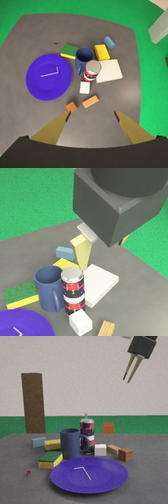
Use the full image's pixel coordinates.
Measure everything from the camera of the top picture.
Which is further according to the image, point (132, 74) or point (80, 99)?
point (132, 74)

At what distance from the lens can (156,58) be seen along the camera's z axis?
1.280 meters

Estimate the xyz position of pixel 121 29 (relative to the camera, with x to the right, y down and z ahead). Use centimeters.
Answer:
(25.2, -38.0, 54.1)

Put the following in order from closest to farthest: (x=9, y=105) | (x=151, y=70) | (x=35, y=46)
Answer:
(x=9, y=105) → (x=35, y=46) → (x=151, y=70)

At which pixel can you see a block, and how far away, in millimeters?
[71,107], 359 millimeters

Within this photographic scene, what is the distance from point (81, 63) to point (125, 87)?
0.831 feet

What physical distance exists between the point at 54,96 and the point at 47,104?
5.3cm

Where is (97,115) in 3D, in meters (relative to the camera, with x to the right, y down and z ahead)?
(0.058, 0.137, 0.395)

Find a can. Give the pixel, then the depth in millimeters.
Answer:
(91, 71), 297 millimeters

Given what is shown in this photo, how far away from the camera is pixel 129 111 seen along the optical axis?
0.409 metres

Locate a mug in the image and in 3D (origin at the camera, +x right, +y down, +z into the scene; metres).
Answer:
(83, 57), at (-0.005, -0.127, 0.434)

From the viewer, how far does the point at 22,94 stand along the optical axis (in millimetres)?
384

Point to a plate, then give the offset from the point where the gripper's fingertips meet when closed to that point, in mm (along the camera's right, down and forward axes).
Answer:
(50,82), offset (-166, -48, 276)

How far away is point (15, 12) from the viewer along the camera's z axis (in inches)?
51.27

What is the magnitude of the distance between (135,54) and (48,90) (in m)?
0.531

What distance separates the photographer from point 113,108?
40.8 cm

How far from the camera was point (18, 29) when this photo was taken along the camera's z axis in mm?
476

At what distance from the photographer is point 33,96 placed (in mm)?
389

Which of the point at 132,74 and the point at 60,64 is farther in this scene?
the point at 132,74

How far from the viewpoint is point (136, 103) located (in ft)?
1.384

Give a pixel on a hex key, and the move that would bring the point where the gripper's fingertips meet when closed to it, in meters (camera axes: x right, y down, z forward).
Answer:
(51, 73), offset (-0.160, -0.089, 0.283)

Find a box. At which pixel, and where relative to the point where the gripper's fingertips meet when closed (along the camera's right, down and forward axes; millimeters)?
(109, 71), offset (106, -102, 297)

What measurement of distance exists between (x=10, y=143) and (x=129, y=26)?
2152mm
